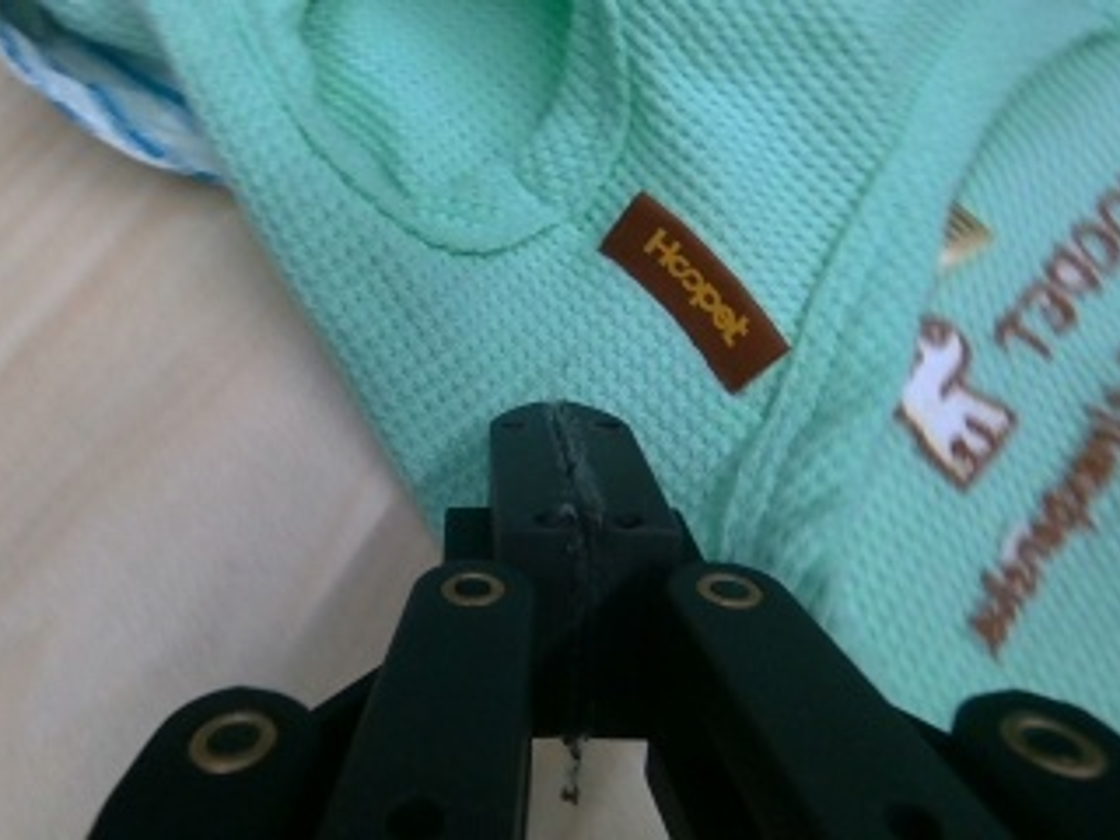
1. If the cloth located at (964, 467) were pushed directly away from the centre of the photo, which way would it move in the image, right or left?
right
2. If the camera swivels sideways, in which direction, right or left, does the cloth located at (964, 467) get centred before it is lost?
right
